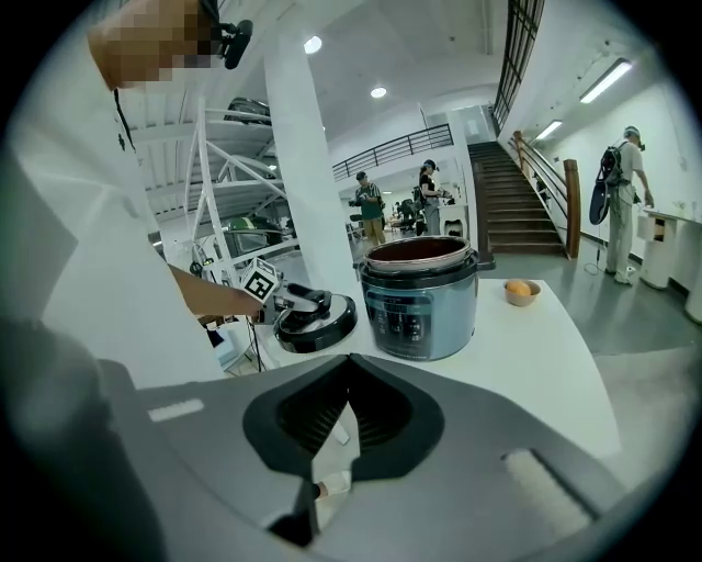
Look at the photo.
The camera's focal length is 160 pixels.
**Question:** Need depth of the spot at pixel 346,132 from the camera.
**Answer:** Around 5.658 m.

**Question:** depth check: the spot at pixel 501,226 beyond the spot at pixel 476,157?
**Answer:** No.

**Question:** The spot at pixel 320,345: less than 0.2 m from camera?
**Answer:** No.

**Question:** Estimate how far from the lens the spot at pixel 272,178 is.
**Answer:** Around 1.059 m.

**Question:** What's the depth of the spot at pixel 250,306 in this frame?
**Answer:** Around 0.371 m.

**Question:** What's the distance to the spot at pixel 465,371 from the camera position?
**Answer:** Around 0.260 m.

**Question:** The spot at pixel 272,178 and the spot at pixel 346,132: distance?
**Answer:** Around 6.985 m.

